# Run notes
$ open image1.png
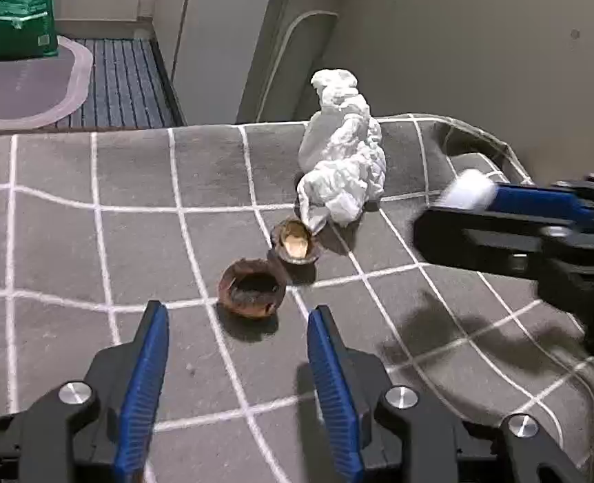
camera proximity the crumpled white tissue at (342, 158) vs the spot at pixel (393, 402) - The spot at pixel (393, 402).
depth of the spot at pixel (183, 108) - 0.870 m.
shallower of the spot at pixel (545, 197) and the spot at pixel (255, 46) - The spot at pixel (545, 197).
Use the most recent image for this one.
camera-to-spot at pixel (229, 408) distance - 0.115 m.
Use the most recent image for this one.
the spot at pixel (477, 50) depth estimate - 0.295 m.
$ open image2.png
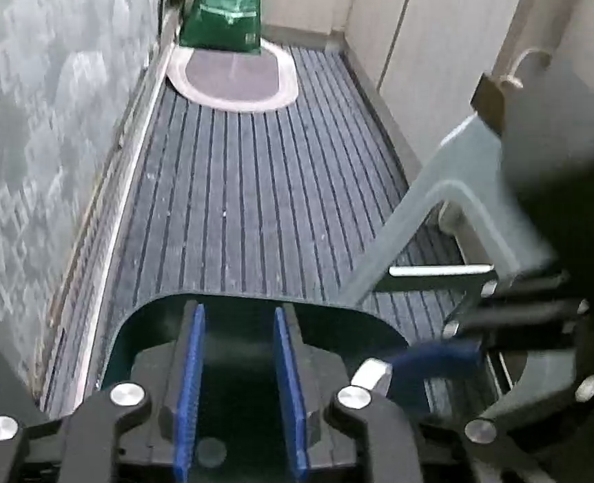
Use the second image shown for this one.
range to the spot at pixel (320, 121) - 1.082 m.
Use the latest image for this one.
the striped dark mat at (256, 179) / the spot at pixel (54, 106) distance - 0.548 m.
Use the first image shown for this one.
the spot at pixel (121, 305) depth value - 0.123 m.
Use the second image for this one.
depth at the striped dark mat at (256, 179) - 0.858 m.
